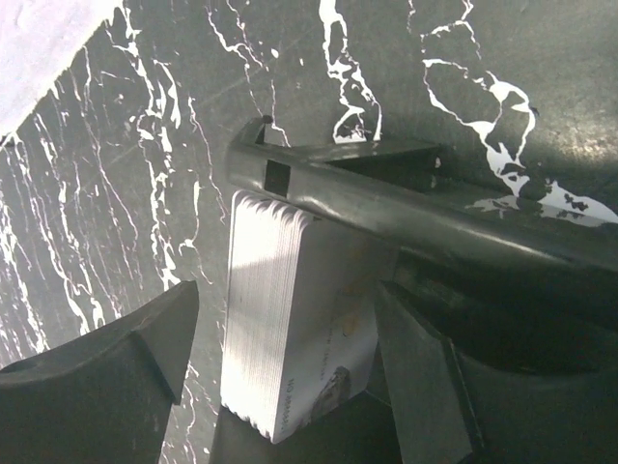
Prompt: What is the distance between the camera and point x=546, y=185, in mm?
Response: The camera is 130 mm from point x=546, y=185.

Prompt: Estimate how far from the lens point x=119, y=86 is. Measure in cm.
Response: Somewhere near 25.8 cm.

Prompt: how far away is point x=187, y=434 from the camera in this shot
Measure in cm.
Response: Somewhere near 29.6 cm.

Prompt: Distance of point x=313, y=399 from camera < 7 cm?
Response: no

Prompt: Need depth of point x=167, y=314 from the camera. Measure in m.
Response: Approximately 0.111 m.

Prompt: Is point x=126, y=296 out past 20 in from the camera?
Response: no

